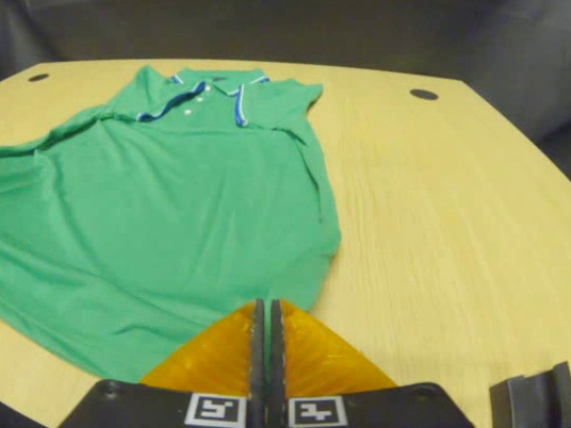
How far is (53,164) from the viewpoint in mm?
328

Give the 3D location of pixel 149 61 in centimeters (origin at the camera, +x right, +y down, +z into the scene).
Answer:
(-31.7, -39.1, 66.9)

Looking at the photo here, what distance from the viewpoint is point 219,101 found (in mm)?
473

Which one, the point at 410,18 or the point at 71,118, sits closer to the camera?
the point at 71,118

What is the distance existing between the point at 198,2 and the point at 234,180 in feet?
1.726

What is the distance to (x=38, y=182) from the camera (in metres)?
0.304

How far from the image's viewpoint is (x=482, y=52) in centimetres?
55.6

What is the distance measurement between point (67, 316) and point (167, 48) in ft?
2.284

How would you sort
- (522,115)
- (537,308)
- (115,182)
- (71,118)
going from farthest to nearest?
(522,115), (71,118), (115,182), (537,308)

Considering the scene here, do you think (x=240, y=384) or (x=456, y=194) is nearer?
(x=240, y=384)

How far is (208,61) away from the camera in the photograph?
2.167ft

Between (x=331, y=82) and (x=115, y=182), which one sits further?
(x=331, y=82)

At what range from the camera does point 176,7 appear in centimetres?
57.5

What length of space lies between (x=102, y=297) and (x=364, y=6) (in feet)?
2.240

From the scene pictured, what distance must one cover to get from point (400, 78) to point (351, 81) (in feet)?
0.398

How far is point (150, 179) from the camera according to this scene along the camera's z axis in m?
0.326

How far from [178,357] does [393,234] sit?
8.71 inches

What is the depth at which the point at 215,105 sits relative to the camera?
18.18 inches

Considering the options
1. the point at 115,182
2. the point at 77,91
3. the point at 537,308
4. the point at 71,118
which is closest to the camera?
the point at 537,308

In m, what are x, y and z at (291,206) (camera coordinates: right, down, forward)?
(0.005, -0.008, 0.308)

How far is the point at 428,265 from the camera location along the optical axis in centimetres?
25.5

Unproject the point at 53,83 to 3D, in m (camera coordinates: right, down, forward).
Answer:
(-0.501, -0.294, 0.556)

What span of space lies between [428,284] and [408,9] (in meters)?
0.603
